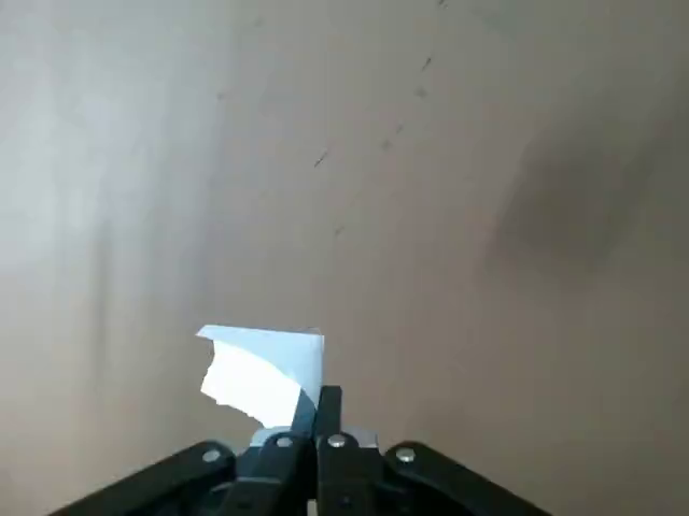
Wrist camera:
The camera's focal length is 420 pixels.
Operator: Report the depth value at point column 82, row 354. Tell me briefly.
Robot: Point column 82, row 354 lies at roughly 399 mm from the camera.
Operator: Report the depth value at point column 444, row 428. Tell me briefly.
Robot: Point column 444, row 428 lies at roughly 387 mm from the camera.
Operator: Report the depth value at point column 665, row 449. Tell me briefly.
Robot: Point column 665, row 449 lies at roughly 372 mm from the camera.
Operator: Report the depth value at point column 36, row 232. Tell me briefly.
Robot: Point column 36, row 232 lies at roughly 357 mm from the camera.
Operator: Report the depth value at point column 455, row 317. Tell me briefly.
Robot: Point column 455, row 317 lies at roughly 345 mm from the camera.
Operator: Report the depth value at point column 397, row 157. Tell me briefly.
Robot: Point column 397, row 157 lies at roughly 304 mm from the camera.
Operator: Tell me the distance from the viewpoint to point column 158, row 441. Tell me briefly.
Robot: From the viewpoint of this photo, point column 158, row 441 is 430 mm away.
